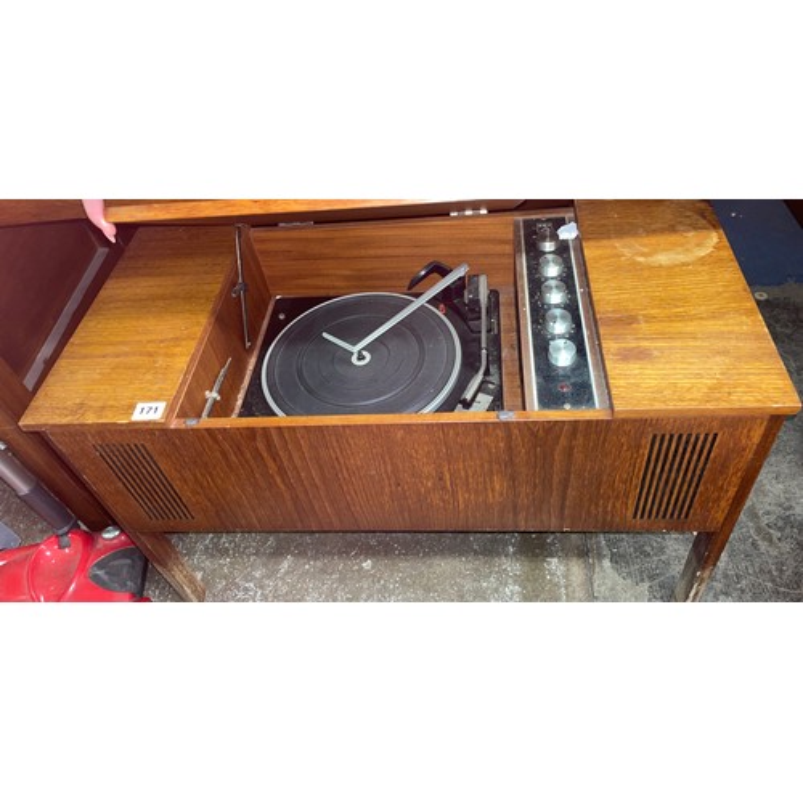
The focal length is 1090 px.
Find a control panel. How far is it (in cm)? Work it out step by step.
Position in the image: (556, 317)
Edge pixels: (543, 216), (569, 408)
Size in pixels = sqrt((569 - 543)^2 + (408 - 216)^2) = 194 px
Actual size ≈ 25.7 cm
Depth = focal length * actual size / size in pixels = 1090 * 25.7 / 194 = 144.4 cm
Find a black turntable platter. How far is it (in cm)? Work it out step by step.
Position in the image: (366, 371)
Edge pixels: (262, 370), (460, 349)
Size in pixels = sqrt((460 - 262)^2 + (370 - 349)^2) = 199 px
Actual size ≈ 27.9 cm
Depth = focal length * actual size / size in pixels = 1090 * 27.9 / 199 = 152.8 cm
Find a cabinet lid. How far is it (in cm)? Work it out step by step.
Position in the image: (293, 211)
Edge pixels: (106, 211), (521, 201)
Size in pixels = sqrt((521 - 106)^2 + (211 - 201)^2) = 415 px
Actual size ≈ 52.1 cm
Depth = focal length * actual size / size in pixels = 1090 * 52.1 / 415 = 136.8 cm
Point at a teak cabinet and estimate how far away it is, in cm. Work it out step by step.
Position in the image: (427, 458)
Edge pixels: (42, 387), (787, 387)
Size in pixels = 787 - 42 = 745 px
Actual size ≈ 96.9 cm
Depth = focal length * actual size / size in pixels = 1090 * 96.9 / 745 = 141.8 cm
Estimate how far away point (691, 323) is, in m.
1.33
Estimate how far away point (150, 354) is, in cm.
143.6
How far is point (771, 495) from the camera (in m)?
1.75
